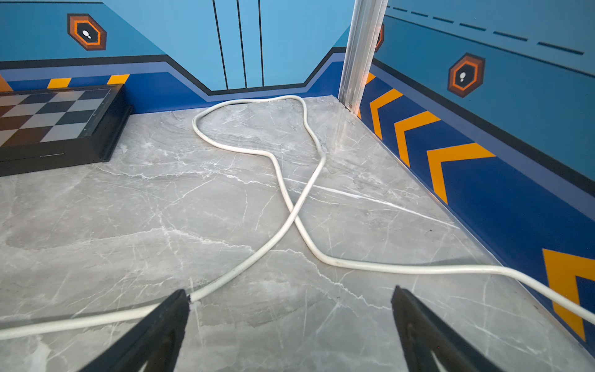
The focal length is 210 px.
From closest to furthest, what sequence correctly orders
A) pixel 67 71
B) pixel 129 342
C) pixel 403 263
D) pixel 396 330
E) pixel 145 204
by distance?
pixel 129 342, pixel 396 330, pixel 403 263, pixel 145 204, pixel 67 71

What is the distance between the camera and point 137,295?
0.560 feet

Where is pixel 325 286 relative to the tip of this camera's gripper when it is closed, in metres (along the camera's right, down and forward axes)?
(0.029, 0.035, 0.087)

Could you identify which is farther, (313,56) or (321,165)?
(313,56)

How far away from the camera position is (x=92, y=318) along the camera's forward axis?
158 mm

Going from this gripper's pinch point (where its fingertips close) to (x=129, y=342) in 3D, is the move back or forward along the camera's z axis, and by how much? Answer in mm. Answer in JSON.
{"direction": "back", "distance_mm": 29}

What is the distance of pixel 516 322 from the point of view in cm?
17.0

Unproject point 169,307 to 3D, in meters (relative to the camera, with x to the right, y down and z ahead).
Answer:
(-0.048, 0.046, 0.082)

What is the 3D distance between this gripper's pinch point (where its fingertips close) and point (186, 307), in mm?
49

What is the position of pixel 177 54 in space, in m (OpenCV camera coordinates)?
(-0.195, -0.204, 0.357)

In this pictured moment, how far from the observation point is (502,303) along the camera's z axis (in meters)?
0.179

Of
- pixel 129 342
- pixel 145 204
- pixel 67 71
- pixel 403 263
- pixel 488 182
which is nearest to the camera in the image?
pixel 129 342

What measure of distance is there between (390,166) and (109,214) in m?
0.348

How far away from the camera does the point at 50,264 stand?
18.4 cm

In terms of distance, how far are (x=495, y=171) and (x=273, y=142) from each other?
0.284 m

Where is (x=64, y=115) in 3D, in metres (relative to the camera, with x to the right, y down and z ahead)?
(-0.306, -0.083, 0.282)

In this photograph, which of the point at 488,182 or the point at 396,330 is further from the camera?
the point at 488,182

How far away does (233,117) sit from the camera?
1.214 ft

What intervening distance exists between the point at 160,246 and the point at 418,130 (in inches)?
15.04

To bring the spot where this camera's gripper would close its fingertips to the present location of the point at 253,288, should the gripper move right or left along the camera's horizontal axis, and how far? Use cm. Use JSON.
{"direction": "left", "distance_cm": 3.3}

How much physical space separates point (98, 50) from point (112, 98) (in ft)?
0.249

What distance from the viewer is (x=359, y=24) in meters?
0.389

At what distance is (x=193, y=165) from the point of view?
281 mm

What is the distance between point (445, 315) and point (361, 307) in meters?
0.069

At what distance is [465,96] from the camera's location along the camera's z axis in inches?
10.37

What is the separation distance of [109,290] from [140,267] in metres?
0.024

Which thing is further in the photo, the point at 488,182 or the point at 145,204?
the point at 488,182
